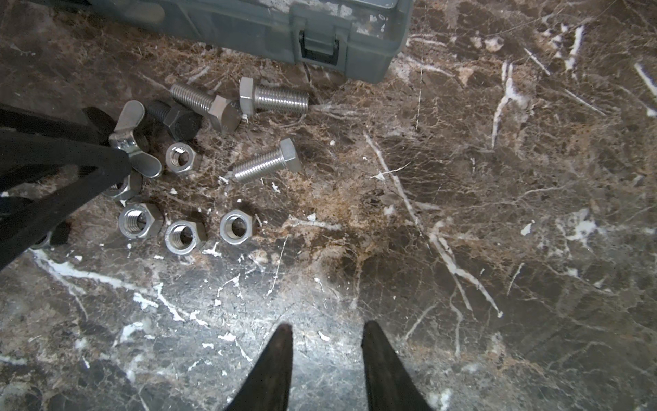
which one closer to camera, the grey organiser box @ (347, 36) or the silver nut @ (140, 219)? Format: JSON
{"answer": "grey organiser box"}
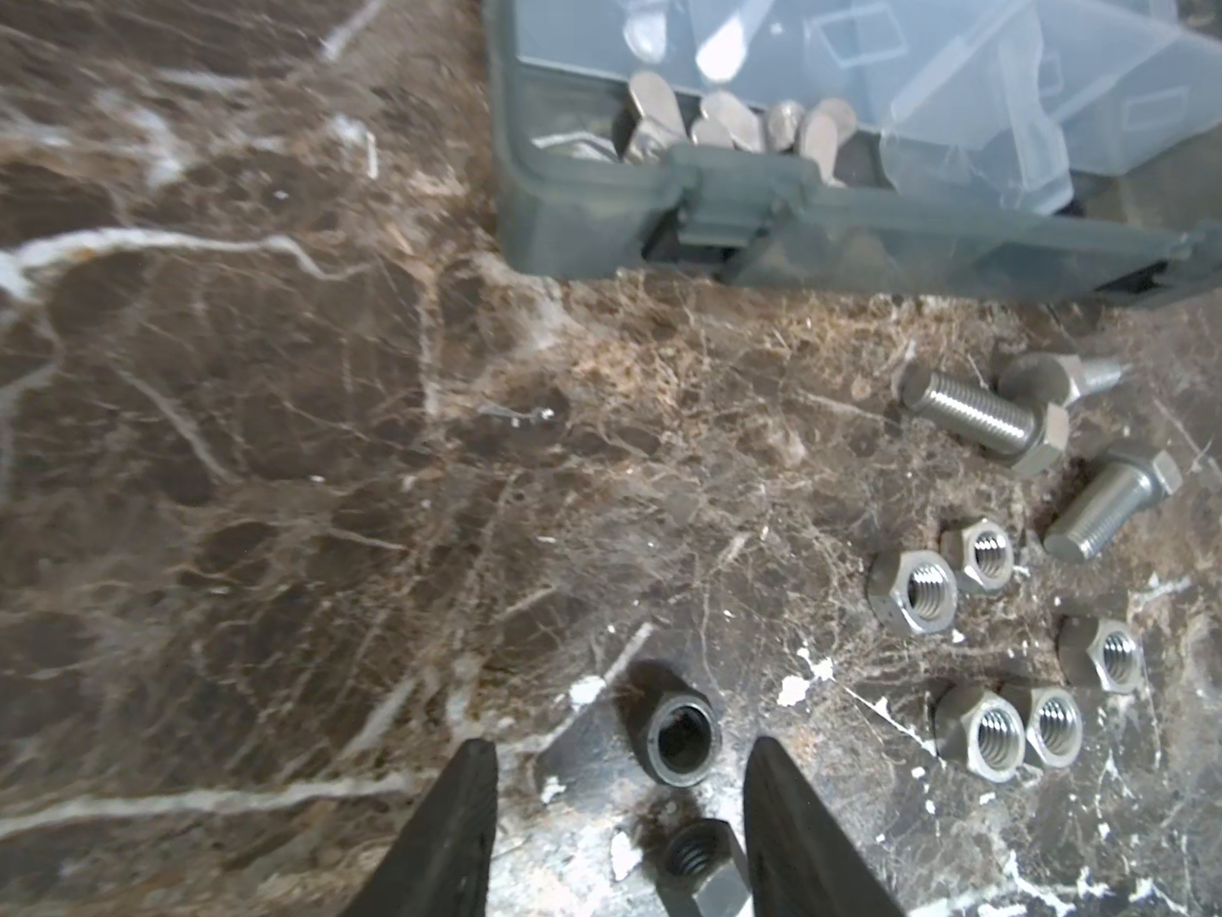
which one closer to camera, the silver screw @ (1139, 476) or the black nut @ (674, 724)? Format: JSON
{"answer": "black nut"}
